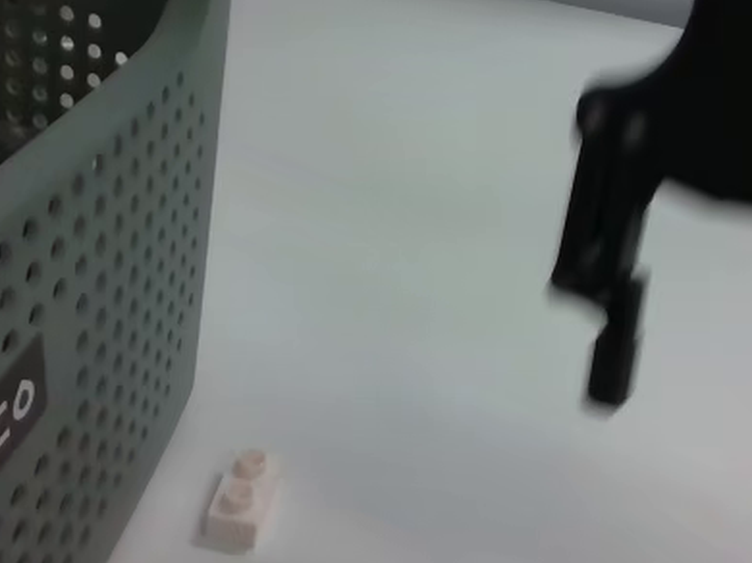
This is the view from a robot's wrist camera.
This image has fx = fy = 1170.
Operator: Determine the length of the white block.
Robot: 0.032 m.
Operator: teleop here, will the white block fit between the pads at 0.04 m open? Answer yes or no.
Robot: Yes.
